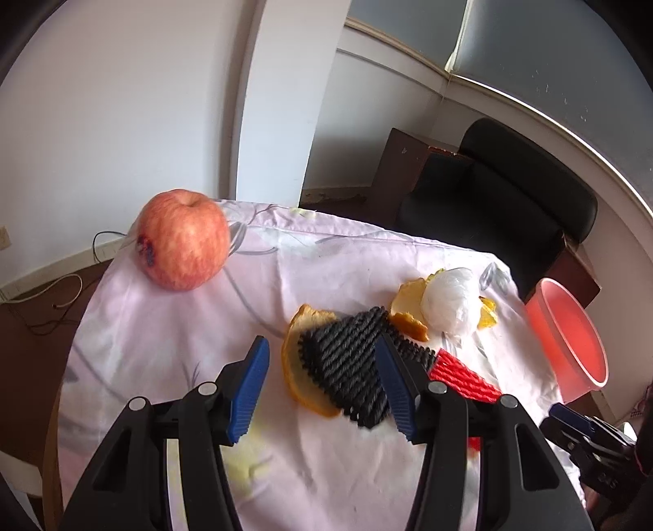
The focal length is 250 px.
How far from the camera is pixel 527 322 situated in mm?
254

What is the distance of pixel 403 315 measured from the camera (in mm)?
190

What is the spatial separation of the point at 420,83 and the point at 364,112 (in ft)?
1.421

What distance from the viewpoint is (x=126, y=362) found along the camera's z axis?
0.425 ft

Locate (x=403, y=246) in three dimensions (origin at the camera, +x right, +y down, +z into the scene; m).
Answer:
(0.095, -0.037, 0.291)

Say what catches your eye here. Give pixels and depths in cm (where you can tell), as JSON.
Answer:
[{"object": "dark wooden cabinet", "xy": [400, 172], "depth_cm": 84.4}, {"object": "black foam net", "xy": [347, 368]}, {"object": "red foam net", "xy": [465, 376]}, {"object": "crumpled white plastic bag", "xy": [451, 302], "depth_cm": 19.4}, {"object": "black chair", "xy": [510, 196], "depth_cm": 87.9}, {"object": "red apple", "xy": [181, 239], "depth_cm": 15.2}]

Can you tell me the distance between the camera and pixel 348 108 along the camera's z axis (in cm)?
101.5

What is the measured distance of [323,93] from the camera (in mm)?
684

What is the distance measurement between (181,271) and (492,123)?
1473mm

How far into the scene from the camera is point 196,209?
0.541ft

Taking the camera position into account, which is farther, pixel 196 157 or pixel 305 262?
pixel 196 157

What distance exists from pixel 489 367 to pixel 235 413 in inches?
9.72

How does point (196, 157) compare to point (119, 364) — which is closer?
point (119, 364)

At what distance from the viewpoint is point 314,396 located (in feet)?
0.473

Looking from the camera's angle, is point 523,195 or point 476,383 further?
point 523,195

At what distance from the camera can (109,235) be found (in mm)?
686

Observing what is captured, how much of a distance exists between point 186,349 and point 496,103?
1654 mm

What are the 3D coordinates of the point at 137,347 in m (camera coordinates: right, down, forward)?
(-0.136, 0.051, 0.141)
